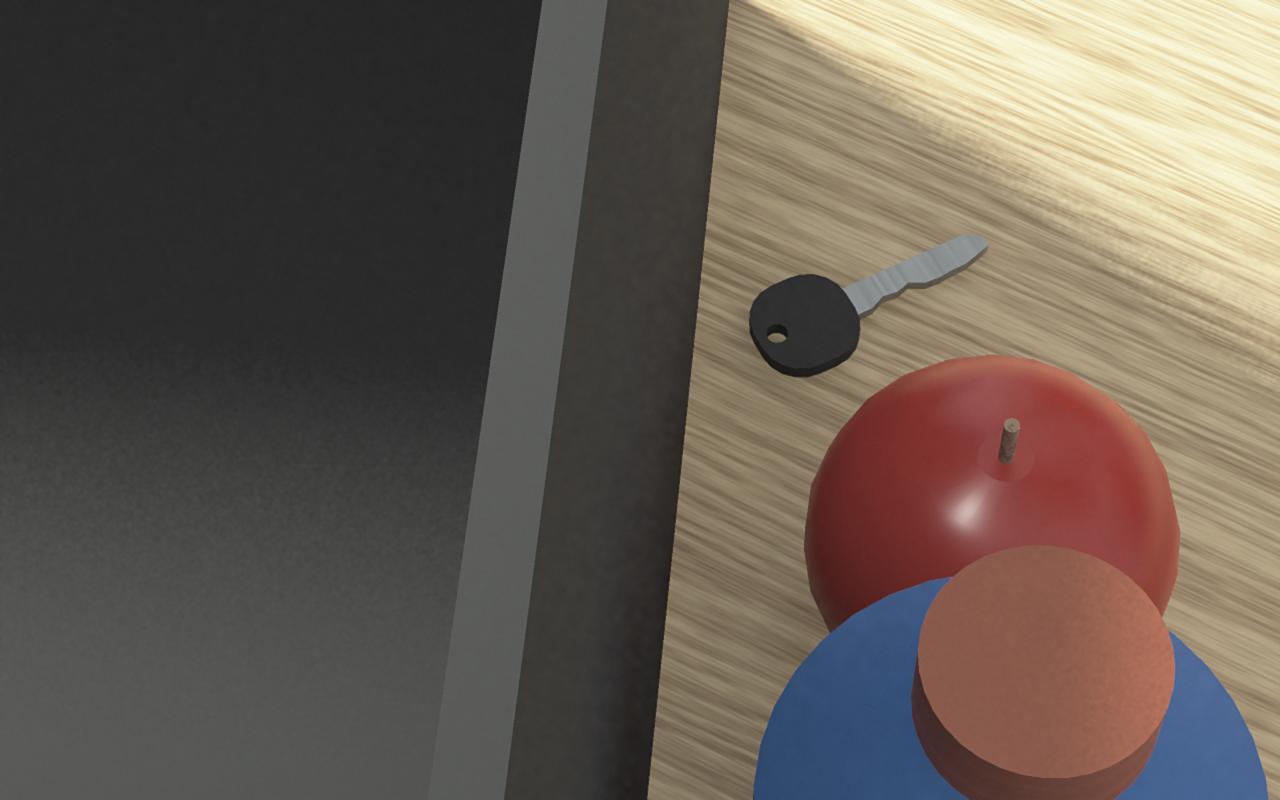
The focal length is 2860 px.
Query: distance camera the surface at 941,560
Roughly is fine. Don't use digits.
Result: forty-five centimetres
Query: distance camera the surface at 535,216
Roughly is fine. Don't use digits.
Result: twenty-eight centimetres
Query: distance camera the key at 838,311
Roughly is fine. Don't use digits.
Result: fifty-three centimetres
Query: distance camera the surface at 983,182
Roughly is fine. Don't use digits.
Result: fifty-four centimetres
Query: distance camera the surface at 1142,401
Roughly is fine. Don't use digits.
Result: fifty-two centimetres
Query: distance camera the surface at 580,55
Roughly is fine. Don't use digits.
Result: twenty-nine centimetres
